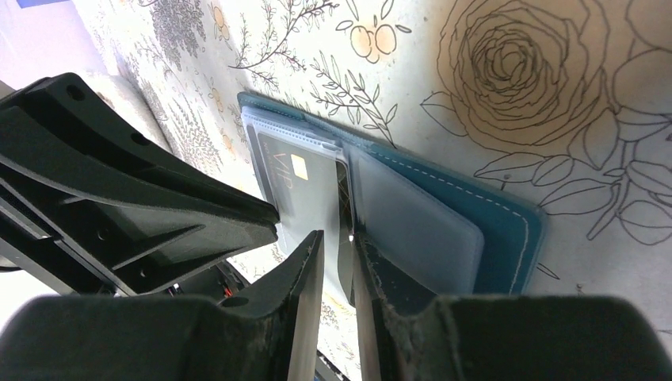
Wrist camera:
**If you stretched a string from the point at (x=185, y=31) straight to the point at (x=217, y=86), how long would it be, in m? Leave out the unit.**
0.042

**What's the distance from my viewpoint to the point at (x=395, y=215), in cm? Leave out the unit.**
12.3

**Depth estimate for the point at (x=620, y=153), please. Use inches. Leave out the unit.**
2.6

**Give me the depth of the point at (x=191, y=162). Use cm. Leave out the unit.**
38.3

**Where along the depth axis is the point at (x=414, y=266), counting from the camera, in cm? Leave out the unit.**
12.6

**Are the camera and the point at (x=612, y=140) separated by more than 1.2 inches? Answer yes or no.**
Yes.

